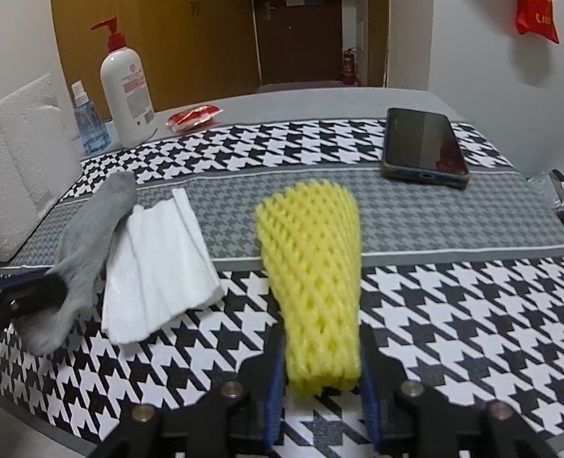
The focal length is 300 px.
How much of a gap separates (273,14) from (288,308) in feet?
12.834

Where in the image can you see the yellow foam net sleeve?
(314, 275)

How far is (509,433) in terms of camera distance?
43mm

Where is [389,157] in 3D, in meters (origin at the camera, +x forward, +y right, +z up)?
(0.239, 0.089, 0.063)

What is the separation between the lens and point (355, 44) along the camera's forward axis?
3.097m

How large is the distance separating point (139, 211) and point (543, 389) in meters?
0.292

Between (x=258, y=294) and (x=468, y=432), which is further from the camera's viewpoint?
(x=258, y=294)

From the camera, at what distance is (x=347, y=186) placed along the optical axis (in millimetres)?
233

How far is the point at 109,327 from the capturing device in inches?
5.52

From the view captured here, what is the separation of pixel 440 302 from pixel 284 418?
10.1cm

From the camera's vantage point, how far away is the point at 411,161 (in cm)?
23.2

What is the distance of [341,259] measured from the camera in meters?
0.123

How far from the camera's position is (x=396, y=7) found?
4.275 ft

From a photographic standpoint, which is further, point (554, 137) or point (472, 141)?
point (554, 137)

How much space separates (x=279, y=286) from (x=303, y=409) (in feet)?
0.183

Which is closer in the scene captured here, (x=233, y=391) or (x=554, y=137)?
(x=233, y=391)

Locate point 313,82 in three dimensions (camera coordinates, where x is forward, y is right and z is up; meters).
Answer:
(3.408, 0.338, 1.823)

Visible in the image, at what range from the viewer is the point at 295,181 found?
247 millimetres
